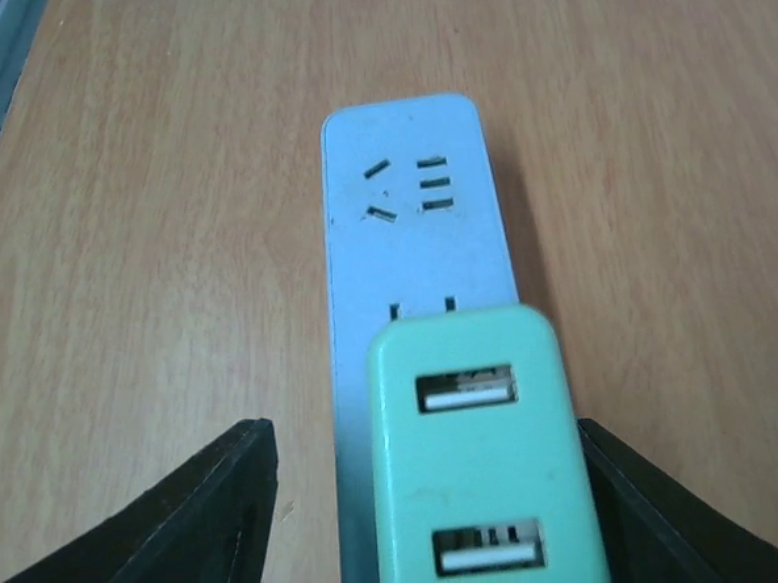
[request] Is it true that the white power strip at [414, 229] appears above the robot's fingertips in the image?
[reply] yes
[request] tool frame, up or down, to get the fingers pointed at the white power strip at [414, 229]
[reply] up
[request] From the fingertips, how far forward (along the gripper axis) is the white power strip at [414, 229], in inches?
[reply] 1.8 inches
